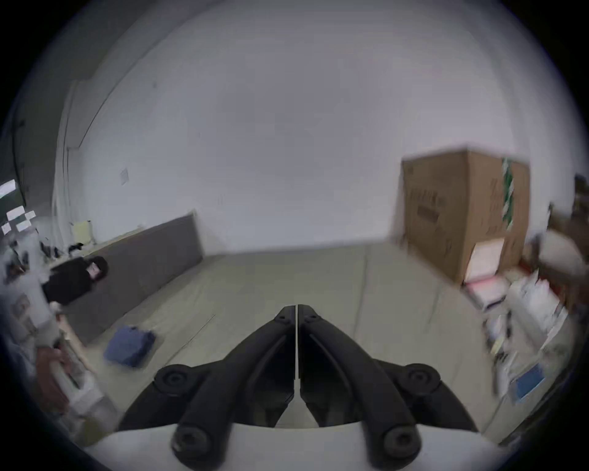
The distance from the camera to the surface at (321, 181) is 102.9 cm.
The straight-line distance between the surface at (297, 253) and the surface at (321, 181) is 48.6 cm.
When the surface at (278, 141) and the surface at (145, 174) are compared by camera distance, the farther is the surface at (145, 174).
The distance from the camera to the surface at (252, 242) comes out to 122.6 cm.
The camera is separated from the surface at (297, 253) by 113.3 cm.
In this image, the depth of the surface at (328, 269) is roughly 83.5 cm.
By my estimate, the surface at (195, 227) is 123.3 cm from the camera.
